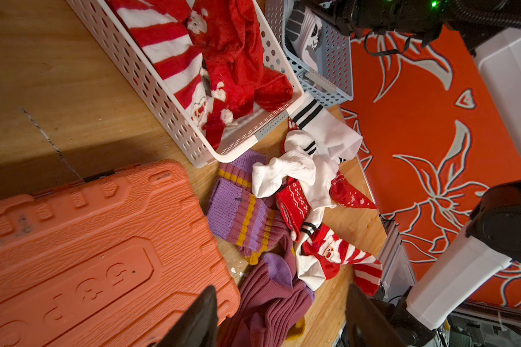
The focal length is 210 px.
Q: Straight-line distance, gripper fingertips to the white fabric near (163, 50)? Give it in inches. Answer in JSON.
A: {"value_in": 9.8}
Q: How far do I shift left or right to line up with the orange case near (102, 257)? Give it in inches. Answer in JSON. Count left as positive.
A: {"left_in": 6.0}
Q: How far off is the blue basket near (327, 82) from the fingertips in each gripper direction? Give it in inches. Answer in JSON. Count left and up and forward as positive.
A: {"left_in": -3.7, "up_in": 2.4, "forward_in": 15.2}
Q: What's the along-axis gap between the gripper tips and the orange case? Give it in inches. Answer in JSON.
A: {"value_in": 2.6}
